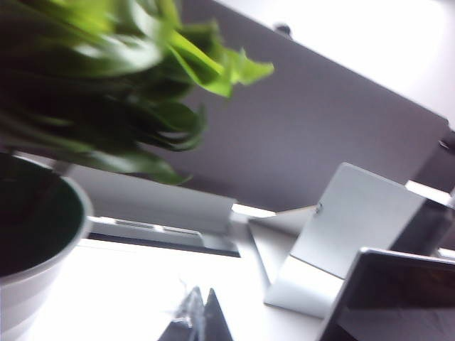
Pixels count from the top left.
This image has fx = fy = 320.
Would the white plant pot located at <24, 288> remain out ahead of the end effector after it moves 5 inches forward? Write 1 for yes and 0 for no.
0
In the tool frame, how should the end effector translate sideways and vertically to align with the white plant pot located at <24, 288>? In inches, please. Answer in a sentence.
The alignment correction needed for the white plant pot located at <24, 288> in gripper coordinates is 4.9 inches left and 3.3 inches down.
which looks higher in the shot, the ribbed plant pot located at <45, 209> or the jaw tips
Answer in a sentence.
In the shot, the ribbed plant pot located at <45, 209> appears higher than the jaw tips.
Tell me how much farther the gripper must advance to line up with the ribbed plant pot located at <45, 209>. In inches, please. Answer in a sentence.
The approach depth from the fingertips to the ribbed plant pot located at <45, 209> is about 6.2 inches.
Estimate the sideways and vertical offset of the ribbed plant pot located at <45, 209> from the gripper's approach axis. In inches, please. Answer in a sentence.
The sideways and vertical offset from the gripper's axis to the ribbed plant pot located at <45, 209> is 5.9 inches left and 3.2 inches down.
